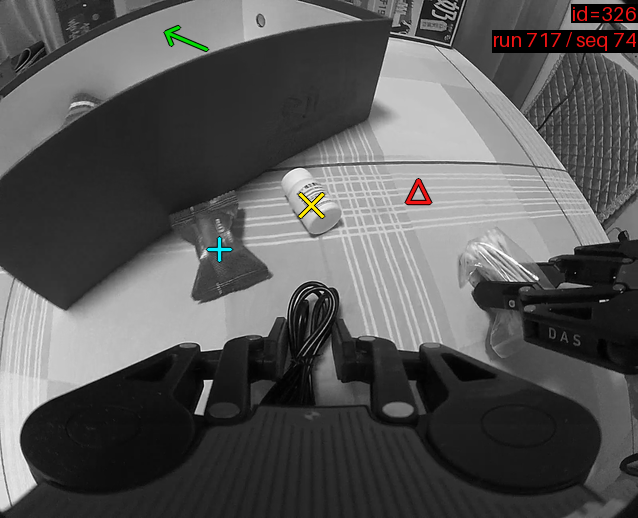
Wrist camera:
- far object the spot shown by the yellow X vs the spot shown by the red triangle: the spot shown by the red triangle
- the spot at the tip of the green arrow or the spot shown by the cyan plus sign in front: the spot shown by the cyan plus sign
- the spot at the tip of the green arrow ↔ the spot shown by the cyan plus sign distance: 31.2 centimeters
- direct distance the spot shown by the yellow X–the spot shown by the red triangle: 10.8 centimeters
